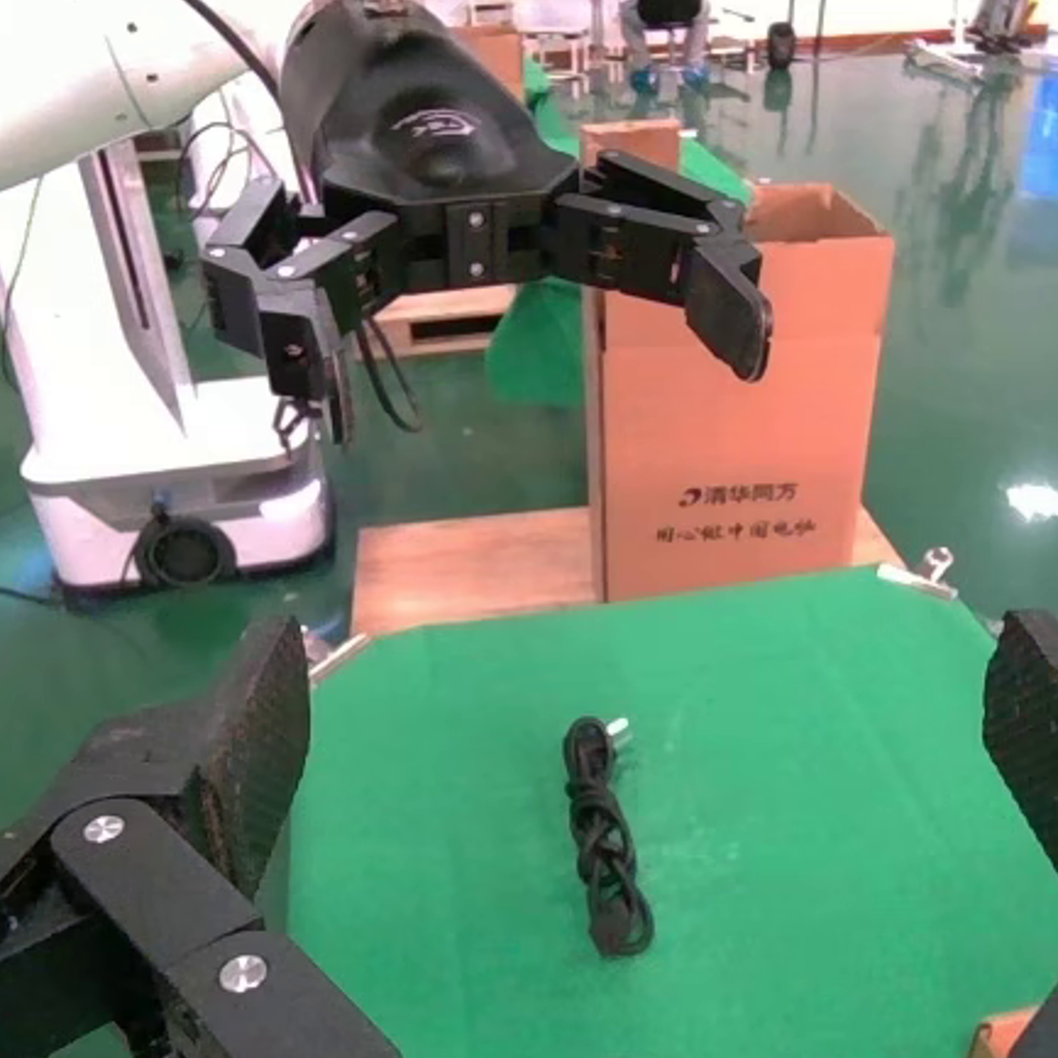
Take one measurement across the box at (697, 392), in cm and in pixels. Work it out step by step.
Real size ≈ 40.3 cm
Opposite edges: (600, 397), (876, 385)
Size in the image = sqrt((876 - 600)^2 + (397 - 385)^2) = 276 px
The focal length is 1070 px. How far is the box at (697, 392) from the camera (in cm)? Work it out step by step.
Distance from the camera = focal length * real size / size in the image = 1070 * 40.3 / 276 = 156.2 cm
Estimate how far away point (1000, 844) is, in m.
0.73
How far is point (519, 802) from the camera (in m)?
0.78
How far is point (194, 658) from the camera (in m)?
2.09
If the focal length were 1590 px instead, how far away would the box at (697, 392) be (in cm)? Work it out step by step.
Distance from the camera = focal length * real size / size in the image = 1590 * 40.3 / 276 = 232.2 cm
